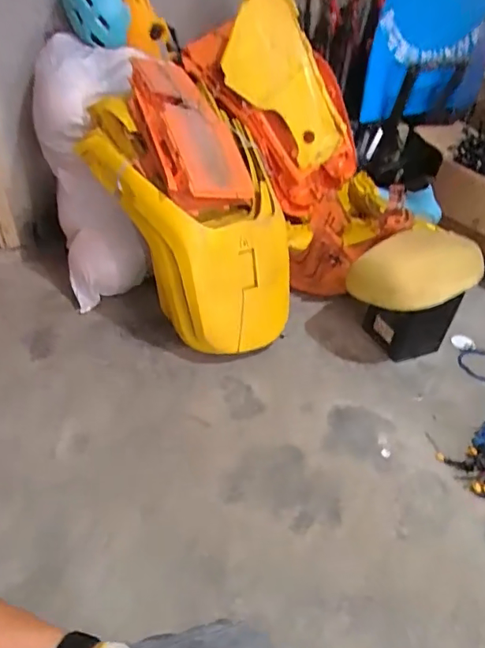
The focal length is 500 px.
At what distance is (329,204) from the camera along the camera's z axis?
70.14 inches

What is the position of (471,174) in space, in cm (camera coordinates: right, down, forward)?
(84.9, -54.6, 196.0)

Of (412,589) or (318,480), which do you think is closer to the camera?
(412,589)

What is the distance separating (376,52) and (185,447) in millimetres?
1988

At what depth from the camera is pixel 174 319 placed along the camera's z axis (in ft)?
4.841

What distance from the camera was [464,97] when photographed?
2423mm

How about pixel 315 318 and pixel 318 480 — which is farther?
pixel 315 318

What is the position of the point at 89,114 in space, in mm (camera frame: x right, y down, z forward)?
(-413, -557, 1379)

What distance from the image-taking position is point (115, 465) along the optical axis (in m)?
1.081

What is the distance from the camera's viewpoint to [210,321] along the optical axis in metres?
1.439

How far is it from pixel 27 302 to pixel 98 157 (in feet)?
1.579

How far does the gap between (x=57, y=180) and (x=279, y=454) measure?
1029 millimetres

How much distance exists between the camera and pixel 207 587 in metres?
0.871

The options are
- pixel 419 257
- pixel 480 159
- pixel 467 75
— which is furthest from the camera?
pixel 467 75

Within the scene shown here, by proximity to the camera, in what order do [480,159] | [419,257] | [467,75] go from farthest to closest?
[467,75] → [480,159] → [419,257]

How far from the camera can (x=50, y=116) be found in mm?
1340

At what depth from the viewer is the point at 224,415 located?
1227 millimetres

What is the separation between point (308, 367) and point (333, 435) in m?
0.266

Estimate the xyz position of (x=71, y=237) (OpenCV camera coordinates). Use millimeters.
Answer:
(-539, -267, 1576)

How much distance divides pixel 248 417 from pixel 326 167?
0.986 meters

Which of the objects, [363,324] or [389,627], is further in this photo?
[363,324]

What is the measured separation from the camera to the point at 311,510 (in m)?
1.036

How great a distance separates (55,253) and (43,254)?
0.056 meters
